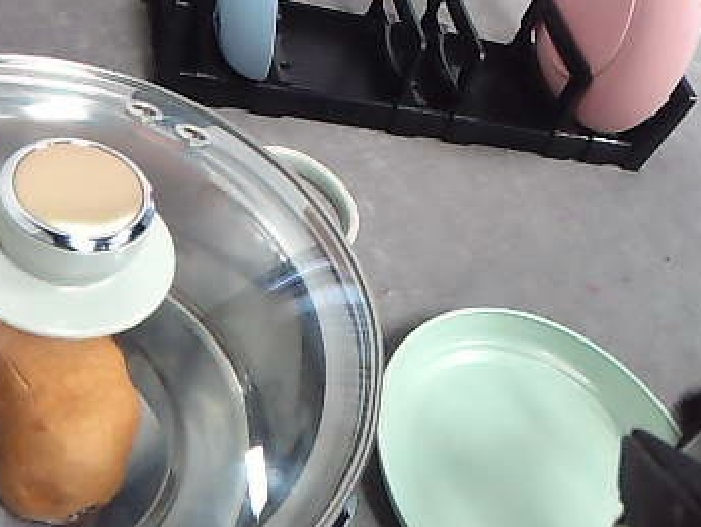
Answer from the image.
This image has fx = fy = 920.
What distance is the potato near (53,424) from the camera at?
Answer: 33.1 centimetres
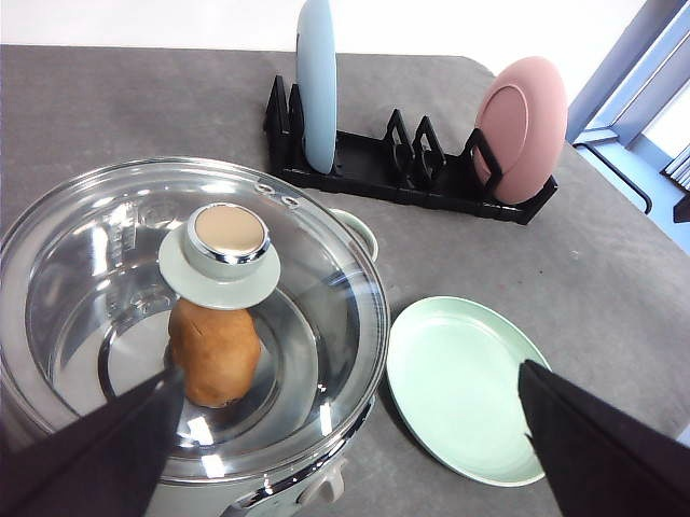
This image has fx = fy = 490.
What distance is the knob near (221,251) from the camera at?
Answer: 27.0 centimetres
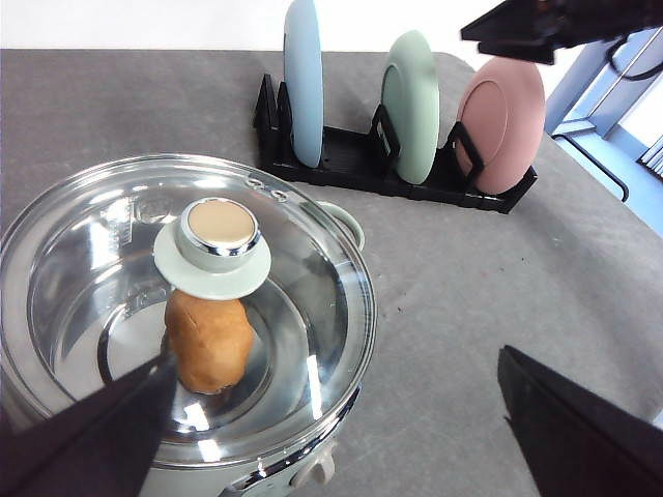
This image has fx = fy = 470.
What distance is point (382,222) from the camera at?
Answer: 64.9 centimetres
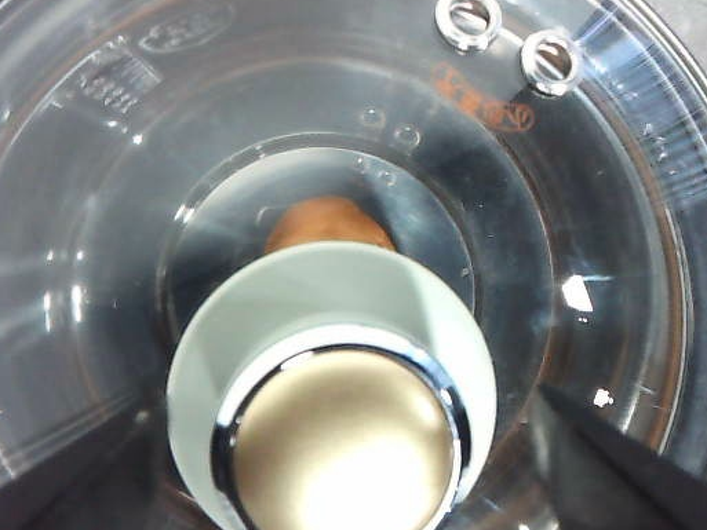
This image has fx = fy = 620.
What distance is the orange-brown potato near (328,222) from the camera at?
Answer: 21.8 centimetres
